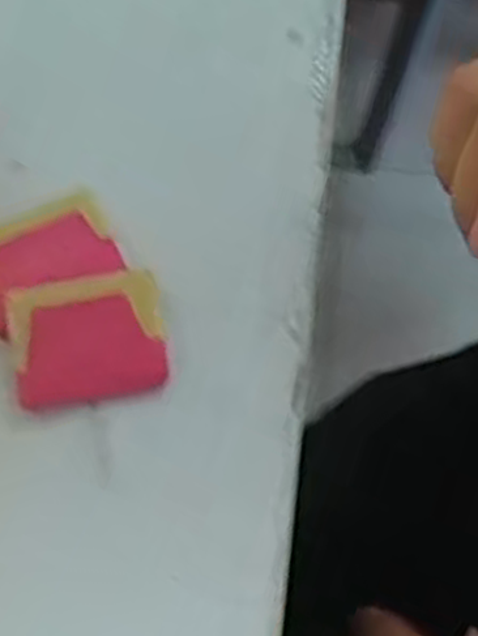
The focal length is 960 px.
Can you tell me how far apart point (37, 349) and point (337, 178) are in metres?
0.896

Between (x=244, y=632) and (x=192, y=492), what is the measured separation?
36 mm

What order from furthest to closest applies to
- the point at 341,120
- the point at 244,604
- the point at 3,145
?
the point at 341,120 → the point at 3,145 → the point at 244,604

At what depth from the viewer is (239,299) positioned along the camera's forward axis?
270 mm

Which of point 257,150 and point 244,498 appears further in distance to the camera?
point 257,150

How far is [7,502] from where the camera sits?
25.4cm

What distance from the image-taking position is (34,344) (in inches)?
10.20

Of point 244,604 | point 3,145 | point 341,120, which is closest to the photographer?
point 244,604

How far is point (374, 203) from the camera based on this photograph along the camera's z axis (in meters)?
1.140

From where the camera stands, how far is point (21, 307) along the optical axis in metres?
0.262

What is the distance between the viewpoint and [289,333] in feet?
0.879

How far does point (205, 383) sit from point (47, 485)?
4.8 centimetres

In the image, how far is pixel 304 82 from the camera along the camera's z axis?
0.986 ft

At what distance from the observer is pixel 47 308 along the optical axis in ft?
0.857

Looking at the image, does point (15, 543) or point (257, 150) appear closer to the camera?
point (15, 543)

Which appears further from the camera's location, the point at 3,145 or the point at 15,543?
the point at 3,145

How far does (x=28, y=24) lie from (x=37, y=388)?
0.132 metres

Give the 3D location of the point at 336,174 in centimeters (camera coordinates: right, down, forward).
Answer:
(11.5, -17.1, 112.0)

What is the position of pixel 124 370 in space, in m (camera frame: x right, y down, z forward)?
(-0.030, 0.013, 0.259)

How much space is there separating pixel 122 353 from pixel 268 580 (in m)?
0.069

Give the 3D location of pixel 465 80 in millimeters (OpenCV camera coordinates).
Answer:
(58, -61, 239)

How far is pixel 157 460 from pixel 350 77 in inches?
35.67

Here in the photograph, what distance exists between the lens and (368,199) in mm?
1140
